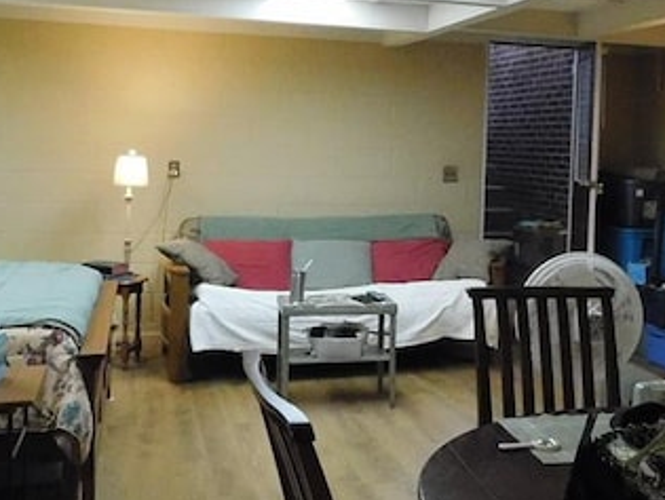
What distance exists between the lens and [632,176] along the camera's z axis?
561 centimetres

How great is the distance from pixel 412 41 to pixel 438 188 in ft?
3.72

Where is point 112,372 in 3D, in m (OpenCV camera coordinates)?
(-1.28, 0.71, 5.08)

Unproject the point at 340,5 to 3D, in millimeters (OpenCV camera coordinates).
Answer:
(50, -1416, 4579)

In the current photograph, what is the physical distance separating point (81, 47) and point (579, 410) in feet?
14.2

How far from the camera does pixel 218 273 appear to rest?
16.4 feet

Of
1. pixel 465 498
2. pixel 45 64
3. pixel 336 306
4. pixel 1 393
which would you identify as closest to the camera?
pixel 465 498

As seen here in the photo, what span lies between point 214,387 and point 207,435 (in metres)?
0.80

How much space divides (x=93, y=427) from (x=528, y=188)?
3.83m

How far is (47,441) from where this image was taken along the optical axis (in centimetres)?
305

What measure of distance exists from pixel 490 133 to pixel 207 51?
2131 millimetres

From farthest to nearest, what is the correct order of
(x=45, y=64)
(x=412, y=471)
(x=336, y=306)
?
(x=45, y=64)
(x=336, y=306)
(x=412, y=471)

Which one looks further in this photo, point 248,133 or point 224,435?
point 248,133

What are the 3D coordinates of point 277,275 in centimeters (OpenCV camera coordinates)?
(-34, 15, 531)

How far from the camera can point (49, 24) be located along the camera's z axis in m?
5.30

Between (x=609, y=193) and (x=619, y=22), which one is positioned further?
(x=609, y=193)

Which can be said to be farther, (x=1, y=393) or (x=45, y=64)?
(x=45, y=64)

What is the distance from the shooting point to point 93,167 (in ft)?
17.9

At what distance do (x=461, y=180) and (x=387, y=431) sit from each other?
247 centimetres

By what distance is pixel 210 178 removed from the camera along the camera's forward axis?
5625mm

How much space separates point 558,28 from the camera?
5.15 meters

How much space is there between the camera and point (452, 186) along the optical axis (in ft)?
19.5

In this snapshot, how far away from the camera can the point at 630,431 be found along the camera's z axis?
1.64 meters
